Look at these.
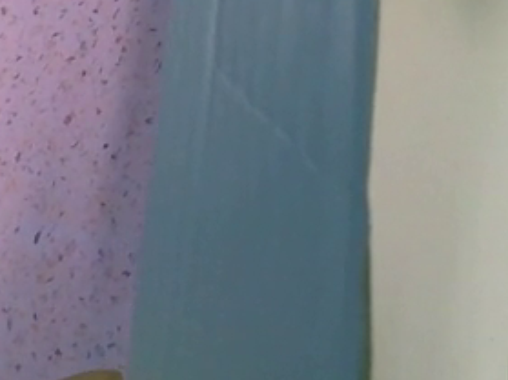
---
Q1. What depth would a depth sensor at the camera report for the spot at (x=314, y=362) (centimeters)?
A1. 5.7cm

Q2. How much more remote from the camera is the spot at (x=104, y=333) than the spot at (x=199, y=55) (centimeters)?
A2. 13.5cm

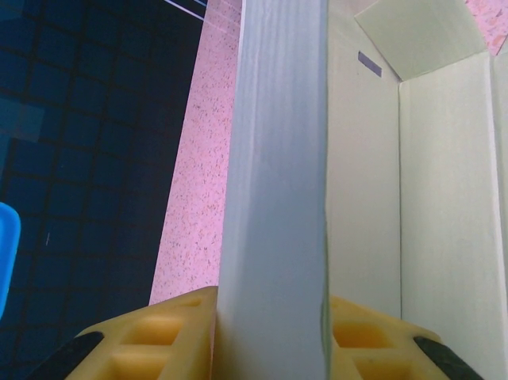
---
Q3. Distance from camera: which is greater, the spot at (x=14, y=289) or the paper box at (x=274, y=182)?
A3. the spot at (x=14, y=289)

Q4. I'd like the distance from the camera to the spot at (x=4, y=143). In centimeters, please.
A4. 28.9cm

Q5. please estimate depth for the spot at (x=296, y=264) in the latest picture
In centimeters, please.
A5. 6.3cm

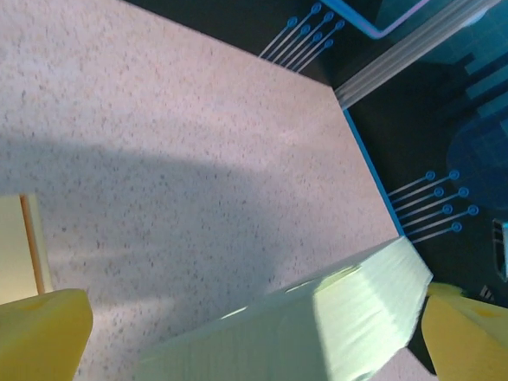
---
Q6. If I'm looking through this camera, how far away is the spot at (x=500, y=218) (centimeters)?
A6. 59.5cm

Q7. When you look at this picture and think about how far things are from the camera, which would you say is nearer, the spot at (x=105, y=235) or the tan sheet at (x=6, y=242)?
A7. the tan sheet at (x=6, y=242)

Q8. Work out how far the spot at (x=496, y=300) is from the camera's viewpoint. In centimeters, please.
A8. 25.5cm

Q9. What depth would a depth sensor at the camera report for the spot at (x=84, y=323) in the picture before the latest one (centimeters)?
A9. 33.8cm

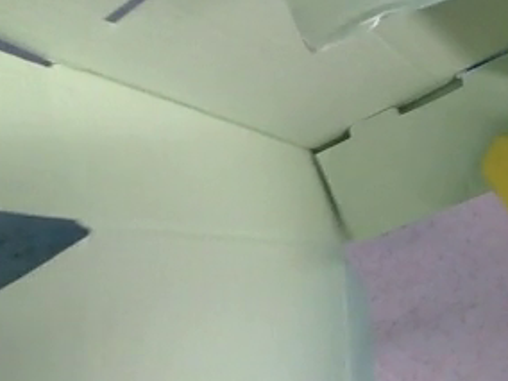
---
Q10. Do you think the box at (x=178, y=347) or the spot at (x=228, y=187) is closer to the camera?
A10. the box at (x=178, y=347)

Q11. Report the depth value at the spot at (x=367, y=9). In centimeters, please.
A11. 10.7cm

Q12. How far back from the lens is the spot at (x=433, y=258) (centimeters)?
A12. 46.2cm

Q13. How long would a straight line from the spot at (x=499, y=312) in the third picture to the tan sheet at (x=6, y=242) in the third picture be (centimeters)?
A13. 23.6cm

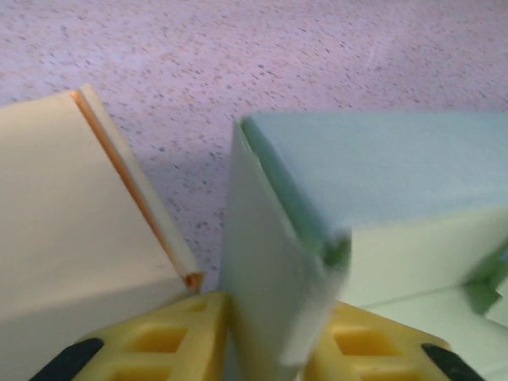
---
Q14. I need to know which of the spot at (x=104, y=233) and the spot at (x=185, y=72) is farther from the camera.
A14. the spot at (x=185, y=72)

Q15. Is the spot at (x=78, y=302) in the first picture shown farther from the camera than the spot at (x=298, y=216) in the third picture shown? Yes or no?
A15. no

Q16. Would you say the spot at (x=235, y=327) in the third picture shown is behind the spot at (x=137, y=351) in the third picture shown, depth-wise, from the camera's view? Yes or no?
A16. no

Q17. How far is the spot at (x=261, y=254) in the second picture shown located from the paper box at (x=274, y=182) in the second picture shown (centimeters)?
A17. 1.6cm

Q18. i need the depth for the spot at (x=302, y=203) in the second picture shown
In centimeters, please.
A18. 6.5cm

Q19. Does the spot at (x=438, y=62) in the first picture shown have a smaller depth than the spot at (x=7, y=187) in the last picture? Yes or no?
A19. no

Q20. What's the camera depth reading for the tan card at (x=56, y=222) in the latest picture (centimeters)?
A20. 10.4cm

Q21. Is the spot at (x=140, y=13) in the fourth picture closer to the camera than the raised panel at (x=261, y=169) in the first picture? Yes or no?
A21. no

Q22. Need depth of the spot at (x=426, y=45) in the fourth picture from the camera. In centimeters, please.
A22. 21.3cm

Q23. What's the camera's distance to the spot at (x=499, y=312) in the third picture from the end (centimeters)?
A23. 7.8cm

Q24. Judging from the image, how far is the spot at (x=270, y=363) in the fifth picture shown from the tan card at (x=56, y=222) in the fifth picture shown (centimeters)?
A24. 7.9cm

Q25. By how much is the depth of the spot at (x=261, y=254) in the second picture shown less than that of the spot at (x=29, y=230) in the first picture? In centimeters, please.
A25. 15.8cm

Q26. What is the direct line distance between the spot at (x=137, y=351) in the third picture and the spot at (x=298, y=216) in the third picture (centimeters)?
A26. 27.6cm

